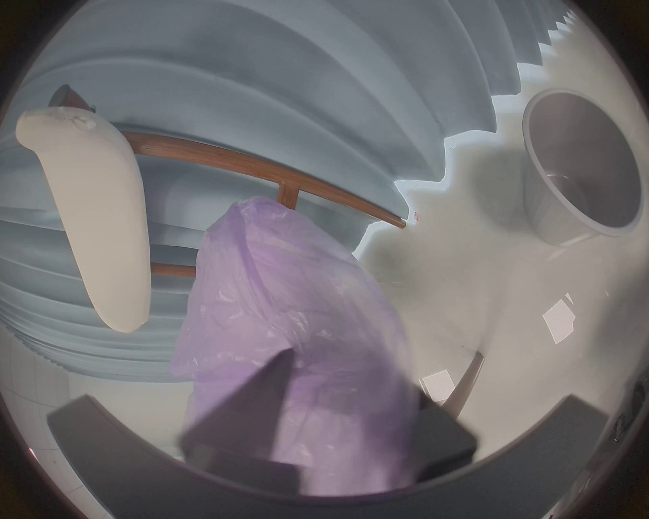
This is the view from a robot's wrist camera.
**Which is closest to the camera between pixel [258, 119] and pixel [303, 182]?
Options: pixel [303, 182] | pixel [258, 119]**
pixel [258, 119]

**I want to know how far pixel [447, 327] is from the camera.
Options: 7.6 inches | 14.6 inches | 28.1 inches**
14.6 inches

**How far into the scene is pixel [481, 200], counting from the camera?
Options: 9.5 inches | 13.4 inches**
13.4 inches

